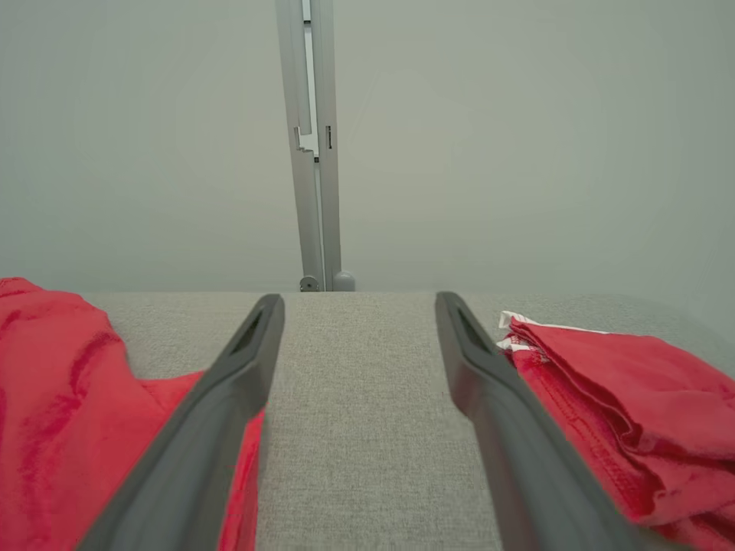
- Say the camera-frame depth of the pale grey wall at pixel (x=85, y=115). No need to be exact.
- About 57 centimeters.
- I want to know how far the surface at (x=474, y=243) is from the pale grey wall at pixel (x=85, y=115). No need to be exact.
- About 69 centimeters.
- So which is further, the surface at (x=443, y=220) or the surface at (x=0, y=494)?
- The surface at (x=443, y=220).
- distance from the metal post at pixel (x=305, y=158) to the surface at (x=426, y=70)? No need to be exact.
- About 23 centimeters.
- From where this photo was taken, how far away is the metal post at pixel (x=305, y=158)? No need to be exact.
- About 61 centimeters.
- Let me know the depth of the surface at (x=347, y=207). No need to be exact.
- About 65 centimeters.
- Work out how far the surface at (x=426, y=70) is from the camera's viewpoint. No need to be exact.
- About 56 centimeters.
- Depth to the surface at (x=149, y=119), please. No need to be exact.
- About 58 centimeters.
